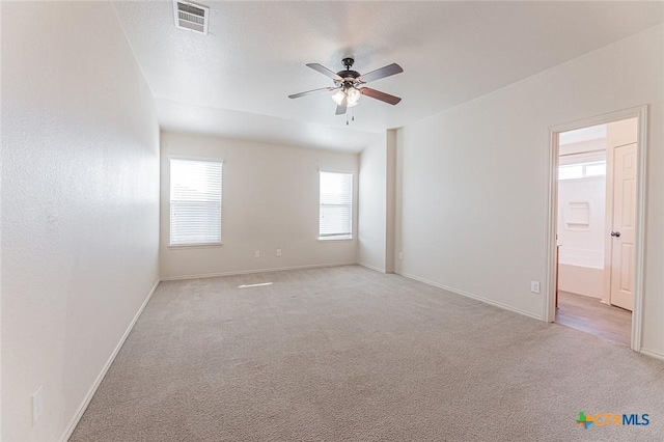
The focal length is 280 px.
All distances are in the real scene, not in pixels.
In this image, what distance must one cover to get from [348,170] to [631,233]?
4.60 metres

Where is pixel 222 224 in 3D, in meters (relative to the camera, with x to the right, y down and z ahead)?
(-2.05, 0.07, 5.27)

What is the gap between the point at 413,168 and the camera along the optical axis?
5031 millimetres

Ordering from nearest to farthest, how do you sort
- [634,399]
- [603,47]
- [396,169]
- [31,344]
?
[31,344], [634,399], [603,47], [396,169]

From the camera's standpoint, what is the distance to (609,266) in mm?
3686

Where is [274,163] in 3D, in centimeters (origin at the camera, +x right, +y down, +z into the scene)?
(-116, -116, 567)

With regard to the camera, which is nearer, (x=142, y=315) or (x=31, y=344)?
(x=31, y=344)

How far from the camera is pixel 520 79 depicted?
3242 millimetres

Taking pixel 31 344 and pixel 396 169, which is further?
pixel 396 169

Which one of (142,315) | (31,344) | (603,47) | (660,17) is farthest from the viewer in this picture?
(142,315)

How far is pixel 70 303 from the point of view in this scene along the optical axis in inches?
60.1

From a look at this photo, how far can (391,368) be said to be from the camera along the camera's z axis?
2.15 metres

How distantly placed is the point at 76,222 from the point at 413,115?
441 centimetres

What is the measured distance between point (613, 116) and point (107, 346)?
4702 millimetres

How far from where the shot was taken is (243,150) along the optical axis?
5.39 meters

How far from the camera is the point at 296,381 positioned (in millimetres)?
1987

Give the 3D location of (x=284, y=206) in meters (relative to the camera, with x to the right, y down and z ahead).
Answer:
(-0.97, -0.29, 5.79)

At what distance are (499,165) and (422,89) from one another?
4.49 ft

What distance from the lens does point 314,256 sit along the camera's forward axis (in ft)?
20.0

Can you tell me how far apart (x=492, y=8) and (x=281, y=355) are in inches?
125

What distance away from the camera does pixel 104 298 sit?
6.65ft

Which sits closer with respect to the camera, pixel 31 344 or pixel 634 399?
pixel 31 344

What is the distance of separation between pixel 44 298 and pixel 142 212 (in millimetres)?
2214
